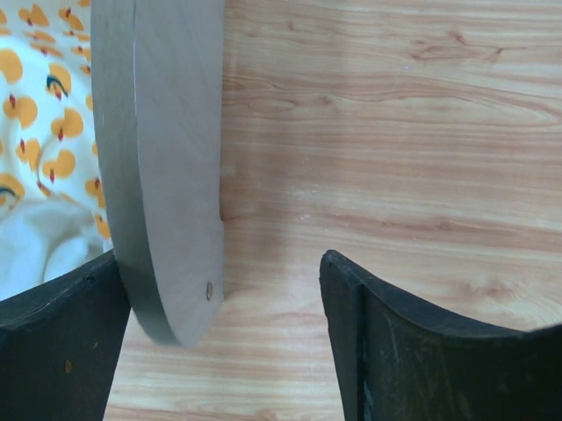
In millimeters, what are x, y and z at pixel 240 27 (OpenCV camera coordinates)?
(-41, -181, 368)

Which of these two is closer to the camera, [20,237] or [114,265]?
[114,265]

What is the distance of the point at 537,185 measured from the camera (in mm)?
370

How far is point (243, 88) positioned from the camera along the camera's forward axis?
14.29 inches

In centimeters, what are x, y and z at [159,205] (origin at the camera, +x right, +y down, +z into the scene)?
(-4.1, -0.2, 12.4)

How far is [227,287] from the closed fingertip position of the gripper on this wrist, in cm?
20.7

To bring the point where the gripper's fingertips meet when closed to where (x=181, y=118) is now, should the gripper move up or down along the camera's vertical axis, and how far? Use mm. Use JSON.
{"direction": "up", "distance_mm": 56}

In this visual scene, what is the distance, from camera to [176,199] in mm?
149

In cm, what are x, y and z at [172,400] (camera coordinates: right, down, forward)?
(-9.9, 17.3, 33.4)

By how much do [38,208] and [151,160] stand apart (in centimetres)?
10.5

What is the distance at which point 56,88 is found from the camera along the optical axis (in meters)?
0.17

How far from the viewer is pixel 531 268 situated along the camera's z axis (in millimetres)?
362

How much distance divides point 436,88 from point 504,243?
15.7cm

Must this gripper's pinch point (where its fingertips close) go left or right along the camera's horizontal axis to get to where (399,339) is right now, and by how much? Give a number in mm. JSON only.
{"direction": "right", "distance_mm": 43}

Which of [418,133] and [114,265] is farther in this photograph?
[418,133]

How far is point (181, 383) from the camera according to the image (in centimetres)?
33.6

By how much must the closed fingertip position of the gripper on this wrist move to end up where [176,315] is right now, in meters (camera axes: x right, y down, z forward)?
(-0.022, 0.026, 0.004)

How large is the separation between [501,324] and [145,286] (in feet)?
1.13

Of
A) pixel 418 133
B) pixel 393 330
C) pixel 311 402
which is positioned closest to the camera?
pixel 393 330

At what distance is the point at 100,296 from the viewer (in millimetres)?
105

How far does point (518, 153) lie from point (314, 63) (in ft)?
0.68

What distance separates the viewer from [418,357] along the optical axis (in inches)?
2.54

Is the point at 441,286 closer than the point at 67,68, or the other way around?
the point at 67,68

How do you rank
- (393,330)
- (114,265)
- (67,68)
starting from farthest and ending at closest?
(67,68), (114,265), (393,330)

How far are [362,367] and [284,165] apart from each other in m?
0.28

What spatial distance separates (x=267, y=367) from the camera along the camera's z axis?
13.45 inches

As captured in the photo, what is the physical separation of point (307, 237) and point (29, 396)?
0.29 meters
